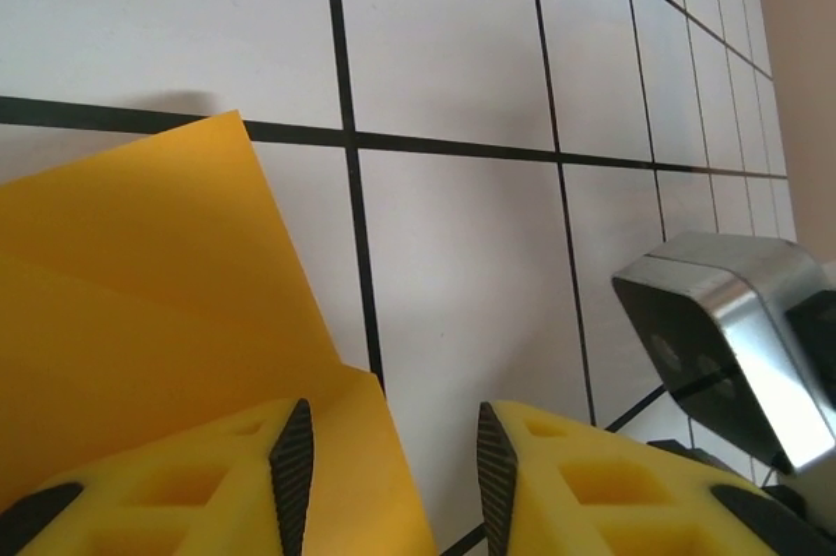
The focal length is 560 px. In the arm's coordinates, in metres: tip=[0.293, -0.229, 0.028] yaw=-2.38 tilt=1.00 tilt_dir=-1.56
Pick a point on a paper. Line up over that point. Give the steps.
Paper: pixel (123, 291)
Spot straight below the gripper: (334, 416)
Gap right in the picture ~ -0.040 m
Gap up in the picture ~ 0.022 m
Picture right, in the arm's axes = (cos(yaw), sin(yaw)) = (cos(-2.38), sin(-2.38)) = (-0.724, -0.690)
Picture up, in the arm's axes = (-sin(yaw), cos(yaw)) = (0.690, -0.724)
Move = gap right * picture right + gap up * picture up = -0.040 * (-0.724, -0.690) + 0.022 * (0.690, -0.724) = (0.044, 0.012) m
New position = tip + move = (0.293, -0.229) + (0.044, 0.012) = (0.337, -0.217) m
Distance to move = sqrt(0.044**2 + 0.012**2) = 0.046 m
Lined up to begin with (within 0.02 m)? 0.046 >= 0.02, so no
